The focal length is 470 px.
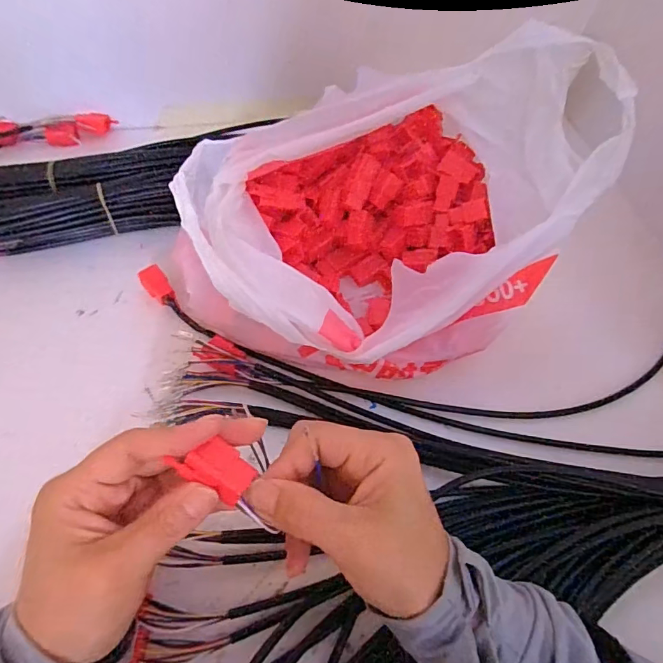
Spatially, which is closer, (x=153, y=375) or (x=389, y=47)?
(x=153, y=375)

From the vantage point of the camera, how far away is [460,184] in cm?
39.4

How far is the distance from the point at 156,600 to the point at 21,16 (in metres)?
0.61

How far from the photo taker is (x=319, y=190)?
1.341 ft

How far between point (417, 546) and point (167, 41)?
661 millimetres

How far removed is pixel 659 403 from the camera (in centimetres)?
37.6

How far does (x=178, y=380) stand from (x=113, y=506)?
0.481ft

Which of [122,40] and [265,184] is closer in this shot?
[265,184]

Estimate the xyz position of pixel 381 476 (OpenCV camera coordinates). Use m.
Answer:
(0.023, 0.066, 0.213)

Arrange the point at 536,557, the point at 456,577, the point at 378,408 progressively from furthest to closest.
the point at 378,408 > the point at 536,557 > the point at 456,577

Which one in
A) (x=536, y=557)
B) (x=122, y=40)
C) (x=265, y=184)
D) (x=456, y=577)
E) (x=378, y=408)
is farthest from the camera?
(x=122, y=40)

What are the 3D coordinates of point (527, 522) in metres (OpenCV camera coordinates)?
(0.122, 0.120, 0.292)

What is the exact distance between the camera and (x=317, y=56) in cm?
63.9

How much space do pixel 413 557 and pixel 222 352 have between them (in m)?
0.21

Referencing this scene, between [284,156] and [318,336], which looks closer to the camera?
[318,336]

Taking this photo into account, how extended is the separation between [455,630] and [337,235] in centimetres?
30.2

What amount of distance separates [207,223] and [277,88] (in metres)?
0.41

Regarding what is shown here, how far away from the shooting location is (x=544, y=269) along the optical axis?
0.35 metres

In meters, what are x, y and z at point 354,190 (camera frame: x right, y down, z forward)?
(0.020, -0.124, 0.409)

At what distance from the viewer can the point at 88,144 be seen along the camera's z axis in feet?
1.69

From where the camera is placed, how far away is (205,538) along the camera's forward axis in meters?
0.27

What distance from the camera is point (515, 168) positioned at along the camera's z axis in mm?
372

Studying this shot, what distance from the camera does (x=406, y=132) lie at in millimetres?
410
